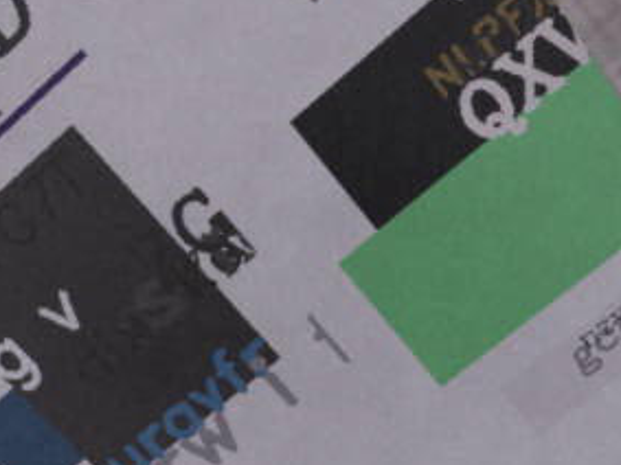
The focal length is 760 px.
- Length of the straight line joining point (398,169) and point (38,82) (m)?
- It comes to 0.069 m.
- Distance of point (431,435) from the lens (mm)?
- Point (431,435) sits about 159 mm away.
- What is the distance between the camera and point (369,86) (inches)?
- About 5.8 in from the camera.
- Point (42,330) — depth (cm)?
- Close to 15.2 cm.
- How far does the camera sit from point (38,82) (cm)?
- 14.5 cm.
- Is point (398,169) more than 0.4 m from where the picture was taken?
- Nope
